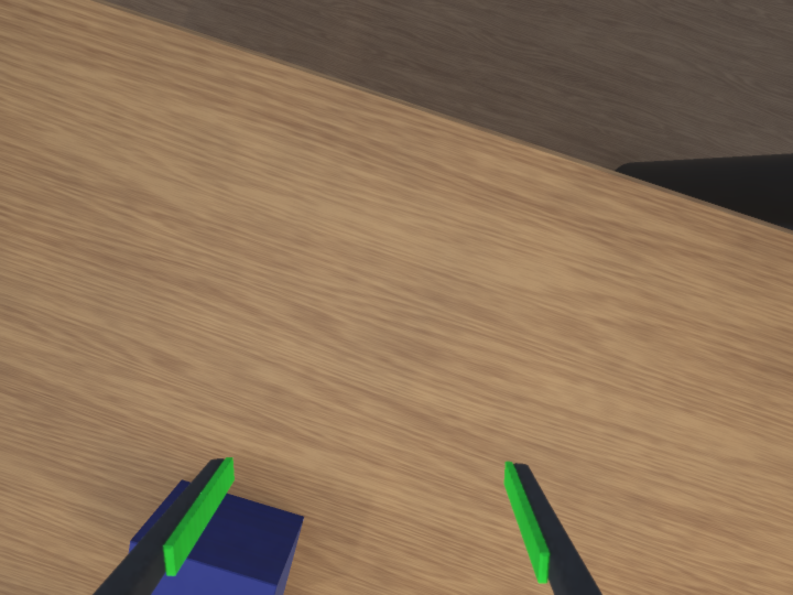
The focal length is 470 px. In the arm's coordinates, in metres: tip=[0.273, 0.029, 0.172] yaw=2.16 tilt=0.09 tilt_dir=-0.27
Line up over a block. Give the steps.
Block: pixel (234, 550)
Going straight down, the gripper lands at: (401, 334)
Offset right in the image ≈ -0.084 m
Offset up in the image ≈ -0.108 m
Image right, in the arm's axes = (cos(yaw), sin(yaw)) = (cos(2.16), sin(2.16)) = (-0.556, 0.831)
Image up, in the arm's axes = (-sin(yaw), cos(yaw)) = (-0.831, -0.556)
Move = offset right × image right + offset up × image up = -0.084 × (-0.556, 0.831) + (-0.108) × (-0.831, -0.556) = (0.136, -0.010) m
Target = tip + move = (0.273, 0.029) + (0.136, -0.010) = (0.409, 0.019) m
Length of the move = √(0.136² + (-0.010)²) = 0.136 m
Lined up to begin with (within 0.02 m)? 0.136 ≥ 0.02, so no
